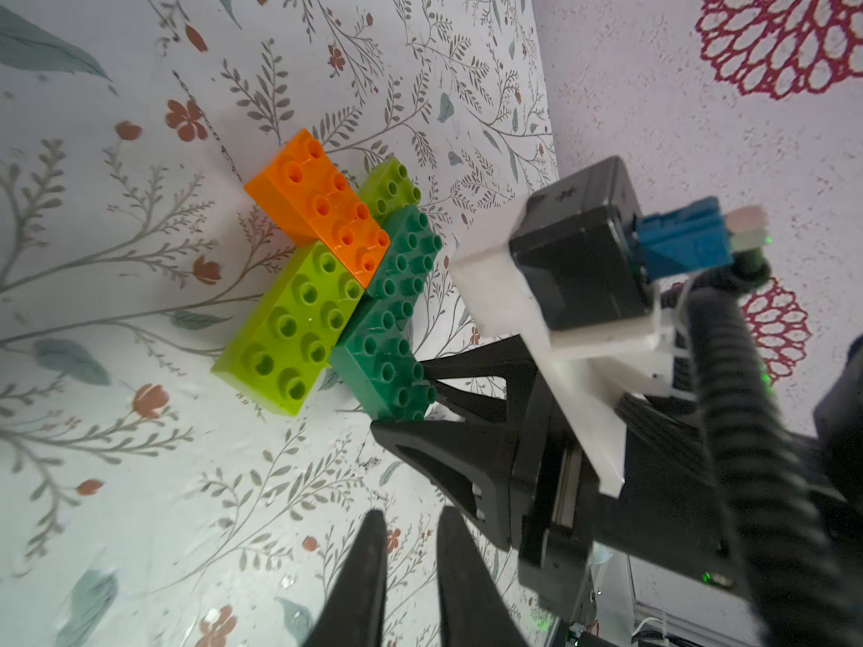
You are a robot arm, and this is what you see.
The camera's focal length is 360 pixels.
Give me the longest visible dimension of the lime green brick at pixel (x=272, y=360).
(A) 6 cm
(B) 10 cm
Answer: A
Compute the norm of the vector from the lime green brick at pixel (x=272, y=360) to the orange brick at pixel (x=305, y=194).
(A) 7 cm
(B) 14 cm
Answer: A
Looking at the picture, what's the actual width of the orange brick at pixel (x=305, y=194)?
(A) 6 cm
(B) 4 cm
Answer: B
